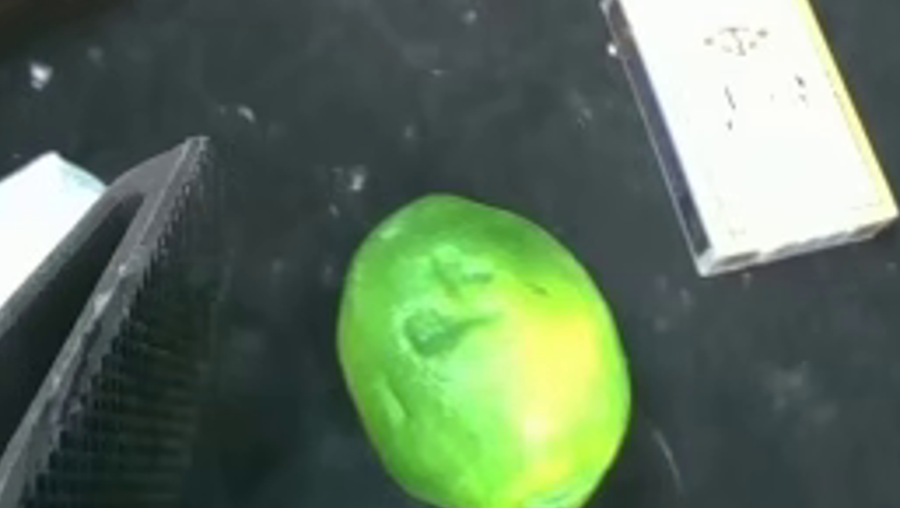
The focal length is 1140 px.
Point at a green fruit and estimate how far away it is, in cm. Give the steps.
Position in the image: (485, 366)
Edge pixels: (341, 359), (621, 359)
Span in the image = 621 - 341 = 280 px
Real span ≈ 6.5 cm
Depth = focal length * real span / span in the image = 1140 * 6.5 / 280 = 26.5 cm
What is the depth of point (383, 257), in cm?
26.5
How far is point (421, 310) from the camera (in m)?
0.25
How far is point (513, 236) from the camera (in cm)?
26.8
